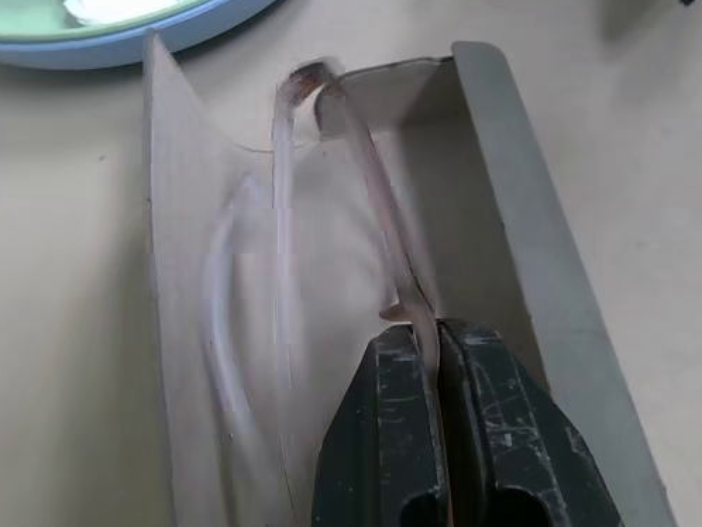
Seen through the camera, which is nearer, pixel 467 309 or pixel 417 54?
pixel 467 309

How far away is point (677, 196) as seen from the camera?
158mm

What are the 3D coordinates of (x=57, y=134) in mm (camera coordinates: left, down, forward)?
(96, -42, 185)

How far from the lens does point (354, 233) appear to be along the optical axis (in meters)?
0.156

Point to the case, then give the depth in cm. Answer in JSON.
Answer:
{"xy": [536, 262], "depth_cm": 12.0}

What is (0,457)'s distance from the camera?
0.467 ft

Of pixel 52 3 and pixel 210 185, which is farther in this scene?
pixel 52 3

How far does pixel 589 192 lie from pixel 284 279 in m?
0.092

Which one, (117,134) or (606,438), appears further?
(117,134)

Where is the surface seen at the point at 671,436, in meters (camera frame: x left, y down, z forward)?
(-0.077, 0.042, 0.129)

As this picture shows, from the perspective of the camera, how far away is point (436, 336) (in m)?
0.093

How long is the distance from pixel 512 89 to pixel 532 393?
0.318 ft

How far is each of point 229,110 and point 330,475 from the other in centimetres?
14.7

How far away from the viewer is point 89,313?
157 mm

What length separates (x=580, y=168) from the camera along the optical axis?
16.5 centimetres

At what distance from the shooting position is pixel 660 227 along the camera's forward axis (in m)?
0.154

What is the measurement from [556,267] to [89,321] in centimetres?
12.4

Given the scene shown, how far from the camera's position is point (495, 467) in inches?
2.41
